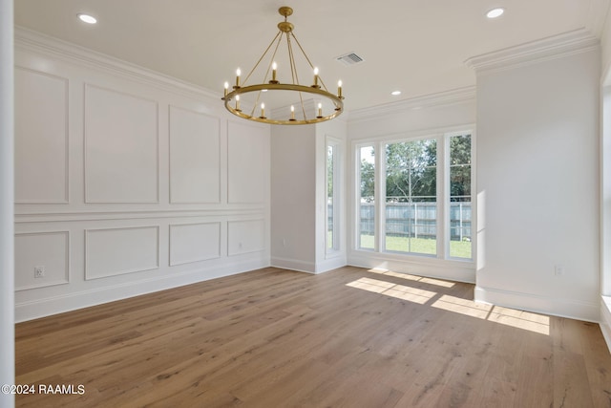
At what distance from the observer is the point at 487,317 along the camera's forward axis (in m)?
3.33

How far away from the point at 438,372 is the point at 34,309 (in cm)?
385

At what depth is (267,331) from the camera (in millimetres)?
2979

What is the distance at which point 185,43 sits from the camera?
133 inches

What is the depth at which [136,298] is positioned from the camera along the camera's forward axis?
12.9ft

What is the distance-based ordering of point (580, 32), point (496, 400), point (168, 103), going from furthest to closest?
1. point (168, 103)
2. point (580, 32)
3. point (496, 400)

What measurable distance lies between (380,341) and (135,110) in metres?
3.93

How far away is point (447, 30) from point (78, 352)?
4.35 m

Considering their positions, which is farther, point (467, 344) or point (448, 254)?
point (448, 254)

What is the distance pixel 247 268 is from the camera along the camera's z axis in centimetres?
552

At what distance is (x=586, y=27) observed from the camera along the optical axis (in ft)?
10.00

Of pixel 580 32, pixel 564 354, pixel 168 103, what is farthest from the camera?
pixel 168 103

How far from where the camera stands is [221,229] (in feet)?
16.8

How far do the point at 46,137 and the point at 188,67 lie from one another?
1735 mm

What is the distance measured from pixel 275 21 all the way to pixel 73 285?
3517 mm

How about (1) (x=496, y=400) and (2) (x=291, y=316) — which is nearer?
(1) (x=496, y=400)

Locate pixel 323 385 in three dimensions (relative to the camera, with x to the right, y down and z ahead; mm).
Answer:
(117, 1199, 2100)

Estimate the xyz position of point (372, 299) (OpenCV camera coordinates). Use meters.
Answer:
(0.84, 1.19, 3.95)

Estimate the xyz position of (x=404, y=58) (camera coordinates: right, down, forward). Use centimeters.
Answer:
(115, -170, 371)

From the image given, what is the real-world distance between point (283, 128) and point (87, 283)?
3770 mm

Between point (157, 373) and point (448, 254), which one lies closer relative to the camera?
point (157, 373)

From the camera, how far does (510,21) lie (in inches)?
117

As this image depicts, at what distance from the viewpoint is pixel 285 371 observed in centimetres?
227
